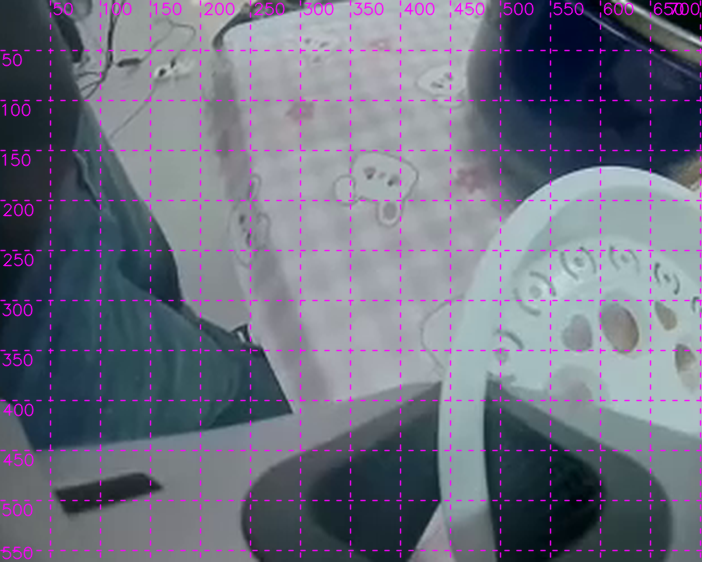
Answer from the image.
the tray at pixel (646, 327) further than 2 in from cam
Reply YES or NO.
YES
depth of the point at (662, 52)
4.6 in
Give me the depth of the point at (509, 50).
8.0 in
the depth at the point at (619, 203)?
4.5 in
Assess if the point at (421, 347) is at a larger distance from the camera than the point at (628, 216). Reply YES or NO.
YES
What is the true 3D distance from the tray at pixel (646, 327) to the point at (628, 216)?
2.2 in
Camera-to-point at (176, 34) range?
68.8 in
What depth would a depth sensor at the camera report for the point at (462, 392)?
4.0 in
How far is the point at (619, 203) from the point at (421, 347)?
8.2 in
